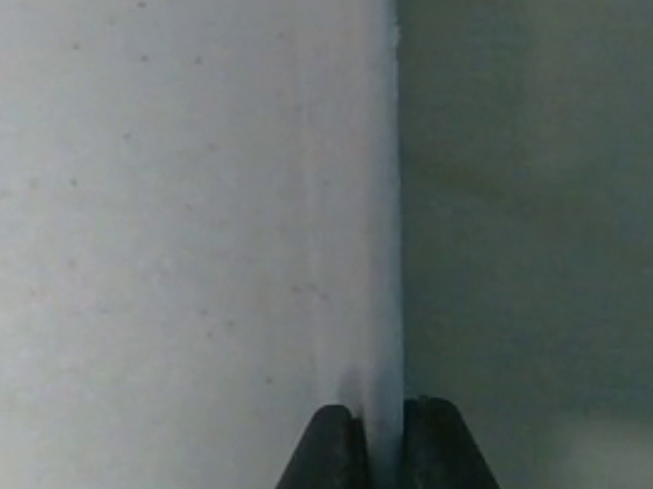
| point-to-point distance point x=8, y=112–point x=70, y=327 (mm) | 24 |
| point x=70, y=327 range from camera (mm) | 106 |
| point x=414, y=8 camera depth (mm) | 89 |
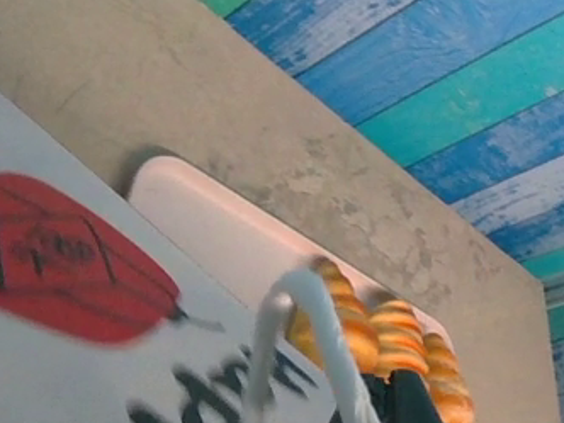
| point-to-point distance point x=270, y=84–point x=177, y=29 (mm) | 104 |
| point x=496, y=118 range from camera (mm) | 694 |
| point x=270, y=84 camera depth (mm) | 611 |
